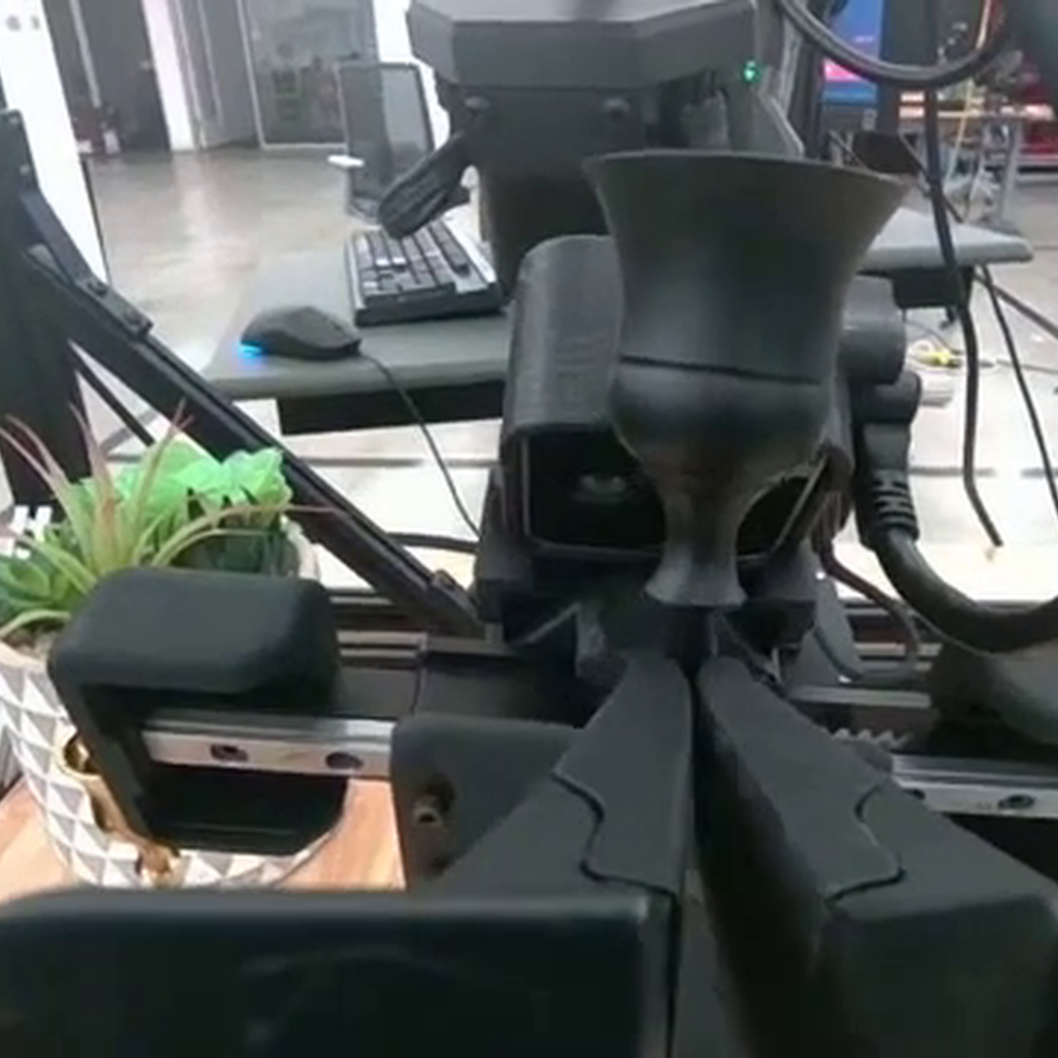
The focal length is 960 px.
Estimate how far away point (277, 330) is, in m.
0.854
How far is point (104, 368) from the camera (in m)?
0.462
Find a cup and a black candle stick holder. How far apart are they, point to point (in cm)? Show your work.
Cup: pixel (683, 589), depth: about 11.4 cm
Black candle stick holder: pixel (727, 265), depth: about 10.2 cm
Gap in the image plane: about 3.5 cm
Depth gap = 11.4 - 10.2 = 1.2 cm
Distance = sqrt(gap in the image plane^2 + depth gap^2) = sqrt(3.5^2 + 1.2^2) = 3.7 cm
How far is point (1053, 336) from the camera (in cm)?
382.1
